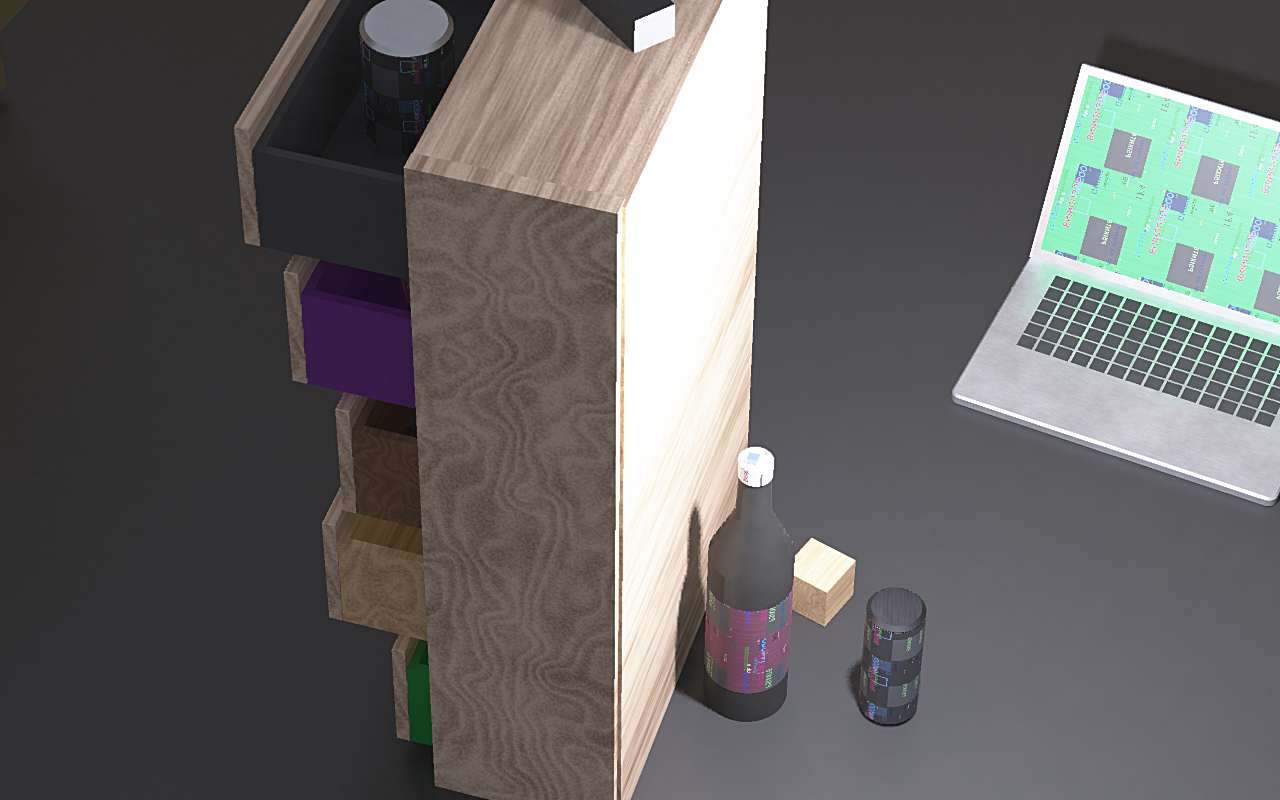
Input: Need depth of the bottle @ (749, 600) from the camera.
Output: 307cm
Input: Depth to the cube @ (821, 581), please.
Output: 324cm
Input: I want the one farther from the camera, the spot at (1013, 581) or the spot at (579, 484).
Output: the spot at (1013, 581)
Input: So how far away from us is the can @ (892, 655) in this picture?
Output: 311cm
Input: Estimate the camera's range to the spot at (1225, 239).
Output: 353cm
